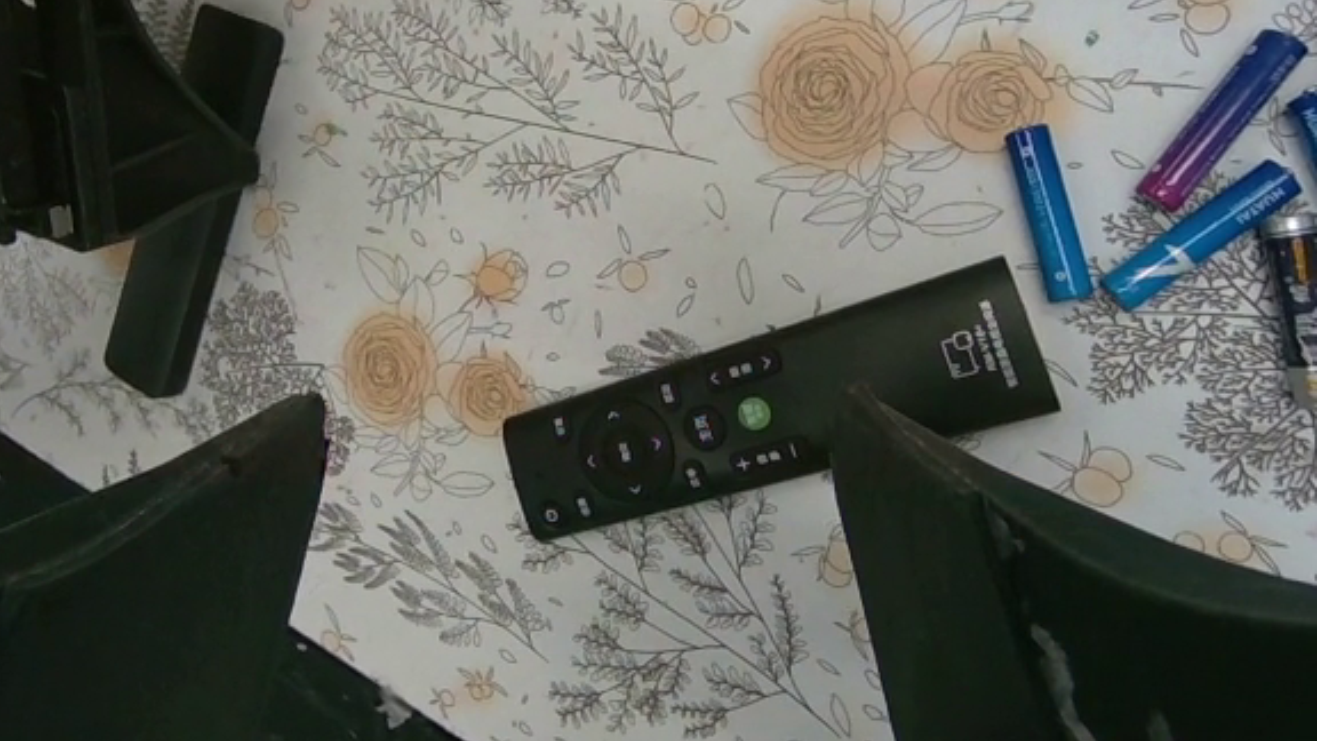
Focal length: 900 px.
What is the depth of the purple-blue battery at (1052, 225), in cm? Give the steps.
Physical span ~ 4.2 cm
Edge pixels: (1027, 129), (1071, 297)
Span in pixels = sqrt((1071 - 1027)**2 + (297 - 129)**2) = 174 px
Depth = focal length * physical span / span in pixels = 900 * 4.2 / 174 = 21.7 cm
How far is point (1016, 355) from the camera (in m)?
0.212
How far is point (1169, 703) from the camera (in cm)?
6.3
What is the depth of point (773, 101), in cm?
25.1
